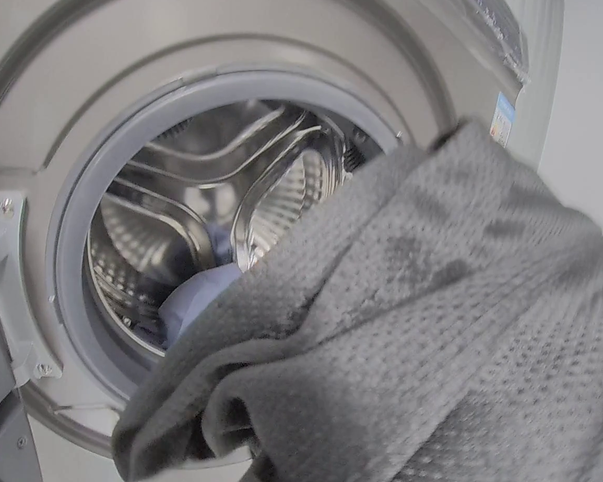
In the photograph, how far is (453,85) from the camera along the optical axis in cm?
20.8

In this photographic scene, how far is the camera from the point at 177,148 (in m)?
0.387

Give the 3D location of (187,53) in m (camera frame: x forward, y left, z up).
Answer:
(0.128, 0.066, 0.102)

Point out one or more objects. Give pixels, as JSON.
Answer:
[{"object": "garment", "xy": [419, 366]}]

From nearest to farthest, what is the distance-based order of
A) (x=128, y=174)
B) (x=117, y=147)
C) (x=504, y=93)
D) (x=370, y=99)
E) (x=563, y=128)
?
(x=117, y=147) → (x=370, y=99) → (x=504, y=93) → (x=128, y=174) → (x=563, y=128)

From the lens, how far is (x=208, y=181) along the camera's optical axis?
1.387 feet

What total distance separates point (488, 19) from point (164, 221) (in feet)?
1.649

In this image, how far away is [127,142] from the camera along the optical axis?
0.127m

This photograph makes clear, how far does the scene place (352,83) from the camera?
178 millimetres

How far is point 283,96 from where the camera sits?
0.156 meters

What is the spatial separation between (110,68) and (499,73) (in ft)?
1.186

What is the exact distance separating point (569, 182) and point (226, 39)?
2501 mm

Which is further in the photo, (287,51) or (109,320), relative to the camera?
(109,320)

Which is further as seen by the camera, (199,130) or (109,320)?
(199,130)

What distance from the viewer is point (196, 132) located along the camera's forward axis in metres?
0.393

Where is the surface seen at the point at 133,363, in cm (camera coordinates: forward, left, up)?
(21.8, 15.6, -11.1)

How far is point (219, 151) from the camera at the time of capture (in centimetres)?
41.5

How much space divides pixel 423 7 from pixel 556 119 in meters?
2.471
